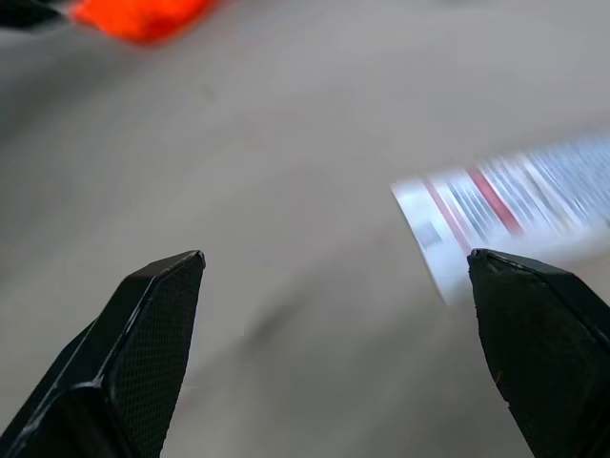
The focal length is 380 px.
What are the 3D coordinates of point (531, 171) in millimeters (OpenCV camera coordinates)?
(112, -29, 180)

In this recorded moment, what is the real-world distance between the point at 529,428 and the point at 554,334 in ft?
0.065

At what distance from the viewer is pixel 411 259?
0.154 m

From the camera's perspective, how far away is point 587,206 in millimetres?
163

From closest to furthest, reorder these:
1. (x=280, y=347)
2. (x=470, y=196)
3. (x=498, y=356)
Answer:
(x=498, y=356) → (x=280, y=347) → (x=470, y=196)

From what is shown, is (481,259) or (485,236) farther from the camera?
(485,236)

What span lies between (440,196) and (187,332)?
0.133m

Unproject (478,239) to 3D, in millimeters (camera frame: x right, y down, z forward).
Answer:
(75, 4, 157)

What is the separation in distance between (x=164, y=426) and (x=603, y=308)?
0.082m

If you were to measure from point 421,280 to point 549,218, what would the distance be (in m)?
0.068

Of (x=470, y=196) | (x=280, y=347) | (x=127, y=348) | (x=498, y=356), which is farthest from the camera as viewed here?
(x=470, y=196)

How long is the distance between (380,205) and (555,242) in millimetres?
73

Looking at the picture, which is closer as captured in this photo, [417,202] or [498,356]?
[498,356]

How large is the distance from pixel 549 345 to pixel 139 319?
0.072 metres

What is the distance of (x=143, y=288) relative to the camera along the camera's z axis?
7.1cm

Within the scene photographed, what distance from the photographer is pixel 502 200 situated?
17.0 cm

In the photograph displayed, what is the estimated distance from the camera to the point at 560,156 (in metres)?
0.184

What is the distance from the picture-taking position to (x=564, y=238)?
0.154m

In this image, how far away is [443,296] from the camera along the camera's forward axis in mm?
137

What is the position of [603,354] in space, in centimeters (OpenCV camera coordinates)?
(4.7, 1.9, 5.7)

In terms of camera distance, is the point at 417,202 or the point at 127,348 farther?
the point at 417,202

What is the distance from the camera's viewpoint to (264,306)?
0.140 metres

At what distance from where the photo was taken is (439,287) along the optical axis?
14.1cm
